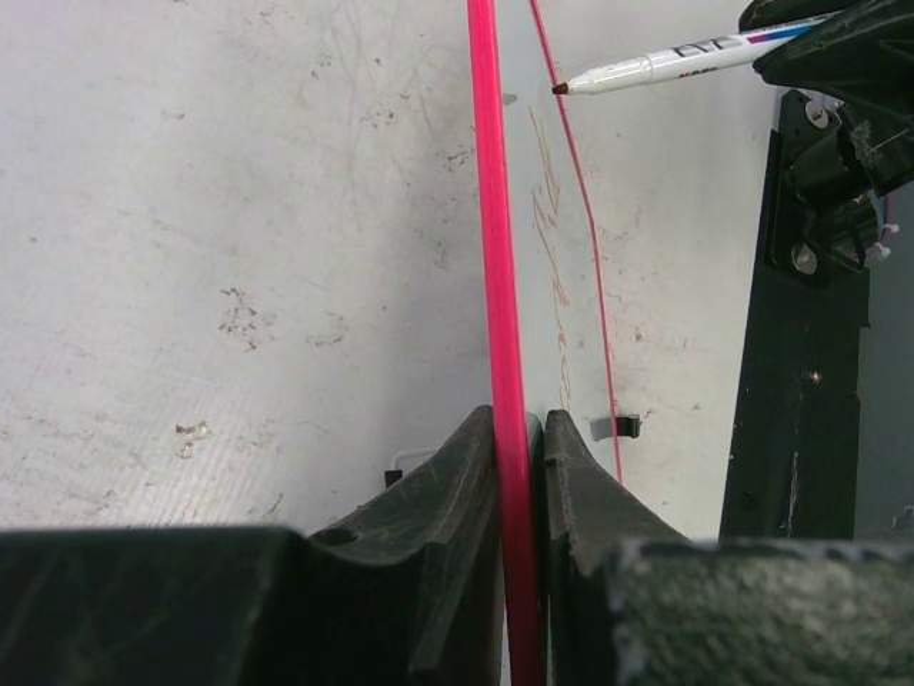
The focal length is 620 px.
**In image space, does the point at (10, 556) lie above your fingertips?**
no

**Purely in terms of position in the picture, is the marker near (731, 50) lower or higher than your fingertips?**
higher

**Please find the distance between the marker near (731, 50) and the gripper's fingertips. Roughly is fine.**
about 0.15 m

